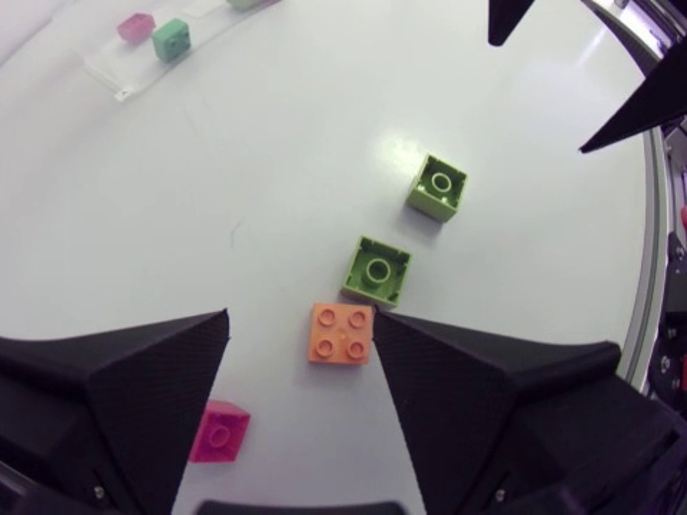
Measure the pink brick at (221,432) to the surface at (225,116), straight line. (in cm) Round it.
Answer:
22 centimetres
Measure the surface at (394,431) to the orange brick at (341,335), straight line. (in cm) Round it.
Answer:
7 centimetres
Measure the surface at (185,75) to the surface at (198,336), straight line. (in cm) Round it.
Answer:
26 centimetres
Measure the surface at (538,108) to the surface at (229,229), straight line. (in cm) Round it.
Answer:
32 centimetres
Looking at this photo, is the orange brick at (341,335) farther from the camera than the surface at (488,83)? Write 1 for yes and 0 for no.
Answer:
0
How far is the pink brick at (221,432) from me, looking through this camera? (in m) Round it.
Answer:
0.14 metres
